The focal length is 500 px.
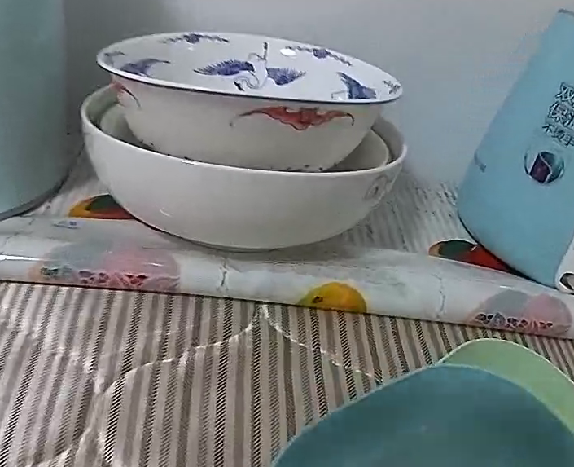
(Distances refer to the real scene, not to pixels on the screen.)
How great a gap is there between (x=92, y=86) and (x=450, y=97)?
0.297 m

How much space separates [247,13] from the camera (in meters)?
0.367

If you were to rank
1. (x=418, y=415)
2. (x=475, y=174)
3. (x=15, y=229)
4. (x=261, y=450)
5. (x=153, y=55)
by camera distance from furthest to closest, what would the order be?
(x=475, y=174), (x=153, y=55), (x=15, y=229), (x=261, y=450), (x=418, y=415)

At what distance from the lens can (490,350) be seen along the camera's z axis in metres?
0.240

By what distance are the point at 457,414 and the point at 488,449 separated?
0.069 feet

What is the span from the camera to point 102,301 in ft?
0.826

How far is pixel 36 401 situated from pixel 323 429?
13.5 cm

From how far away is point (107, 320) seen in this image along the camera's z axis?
0.797ft

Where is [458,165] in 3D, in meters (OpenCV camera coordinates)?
(0.157, -0.070, 0.449)

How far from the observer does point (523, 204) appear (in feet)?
1.068

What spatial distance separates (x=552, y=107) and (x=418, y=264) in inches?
5.82

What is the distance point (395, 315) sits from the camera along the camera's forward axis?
27.7 centimetres

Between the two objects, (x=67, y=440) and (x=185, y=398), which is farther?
(x=185, y=398)

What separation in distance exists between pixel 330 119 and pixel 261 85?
14.5cm

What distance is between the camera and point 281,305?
10.76 inches

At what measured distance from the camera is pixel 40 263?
9.60 inches

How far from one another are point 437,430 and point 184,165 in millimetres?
154

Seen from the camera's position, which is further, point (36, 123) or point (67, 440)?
point (36, 123)

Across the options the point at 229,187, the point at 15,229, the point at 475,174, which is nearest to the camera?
the point at 229,187

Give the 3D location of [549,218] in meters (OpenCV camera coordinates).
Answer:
(0.179, -0.020, 0.314)

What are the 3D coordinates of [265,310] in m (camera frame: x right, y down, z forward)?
(-0.012, 0.042, 0.269)

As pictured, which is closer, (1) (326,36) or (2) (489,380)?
(2) (489,380)

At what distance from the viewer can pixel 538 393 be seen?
0.233 m
